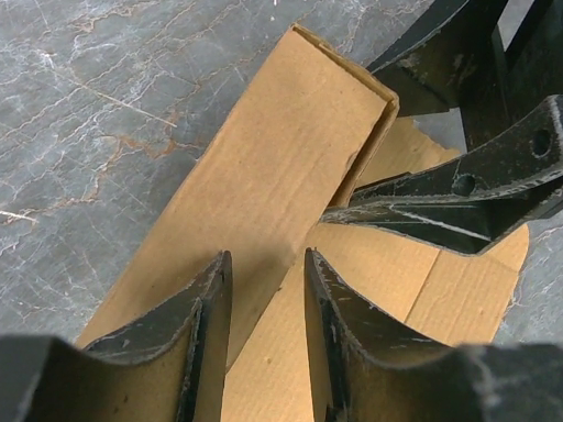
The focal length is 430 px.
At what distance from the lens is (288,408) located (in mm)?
234

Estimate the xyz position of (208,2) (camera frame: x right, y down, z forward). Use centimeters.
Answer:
(-4.4, -12.5, 25.6)

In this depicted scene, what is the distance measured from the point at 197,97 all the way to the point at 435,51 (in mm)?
131

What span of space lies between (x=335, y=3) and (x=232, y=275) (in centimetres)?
20.6

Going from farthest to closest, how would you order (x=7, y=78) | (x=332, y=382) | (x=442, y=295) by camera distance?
(x=442, y=295) → (x=7, y=78) → (x=332, y=382)

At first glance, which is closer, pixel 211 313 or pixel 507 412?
pixel 507 412

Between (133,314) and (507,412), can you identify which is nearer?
(507,412)

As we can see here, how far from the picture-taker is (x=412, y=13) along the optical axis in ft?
0.932

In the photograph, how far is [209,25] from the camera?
25.4 centimetres

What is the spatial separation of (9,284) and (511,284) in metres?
0.287

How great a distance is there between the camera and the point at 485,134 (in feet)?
0.654

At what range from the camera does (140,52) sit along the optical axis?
244mm

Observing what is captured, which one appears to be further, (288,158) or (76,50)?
(76,50)

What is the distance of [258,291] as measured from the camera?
0.153 m

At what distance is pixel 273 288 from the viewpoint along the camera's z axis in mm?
155

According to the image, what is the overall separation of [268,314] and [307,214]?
3.84 inches

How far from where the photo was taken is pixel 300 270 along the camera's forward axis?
9.63 inches

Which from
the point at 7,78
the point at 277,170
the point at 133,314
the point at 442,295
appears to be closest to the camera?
the point at 133,314

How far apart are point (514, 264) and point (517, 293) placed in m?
0.020

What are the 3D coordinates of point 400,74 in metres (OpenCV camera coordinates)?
(0.055, -0.063, 0.200)

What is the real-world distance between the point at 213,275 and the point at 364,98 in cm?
9.7

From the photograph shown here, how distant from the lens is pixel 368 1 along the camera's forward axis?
27.9 centimetres

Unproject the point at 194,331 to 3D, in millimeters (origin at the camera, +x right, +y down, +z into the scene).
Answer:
(-17, 24, 86)
